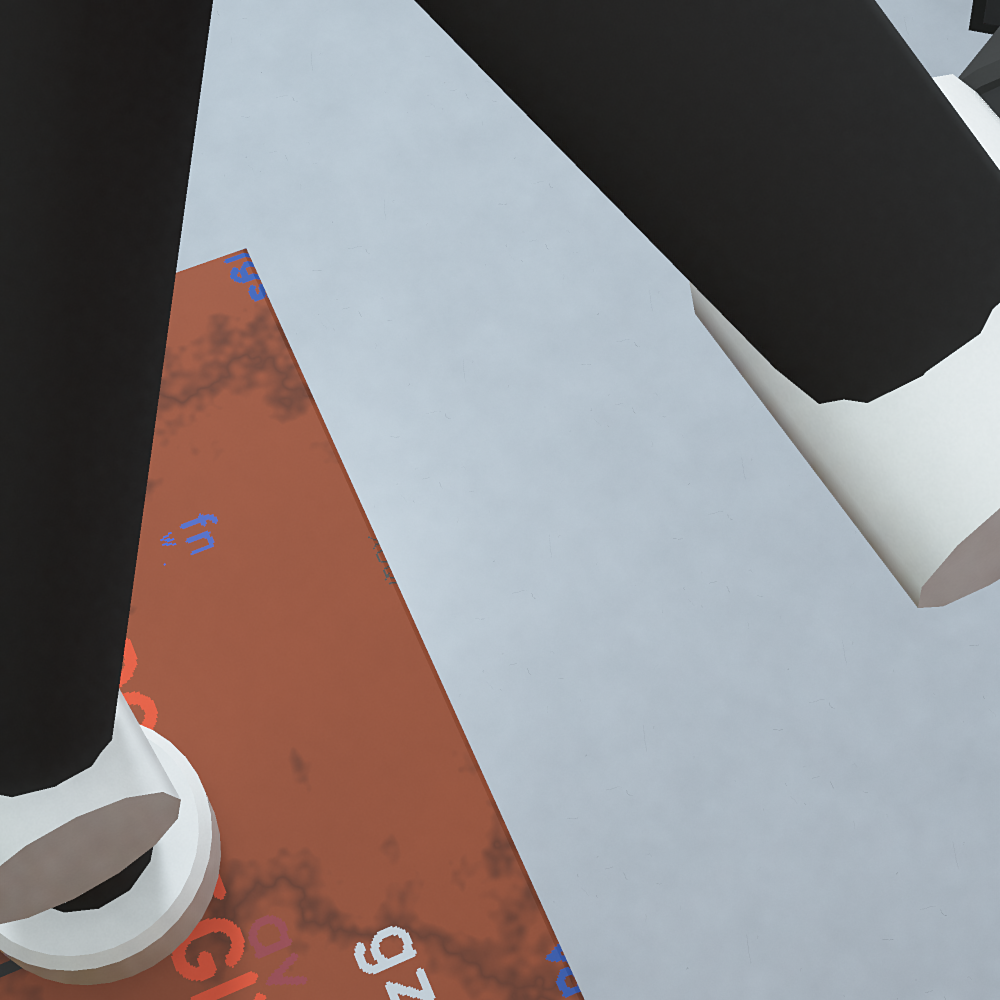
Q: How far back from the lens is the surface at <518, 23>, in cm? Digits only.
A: 24.9
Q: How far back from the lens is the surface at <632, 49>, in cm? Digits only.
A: 25.1
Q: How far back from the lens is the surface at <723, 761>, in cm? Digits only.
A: 156.1
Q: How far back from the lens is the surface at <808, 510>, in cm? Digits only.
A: 166.4
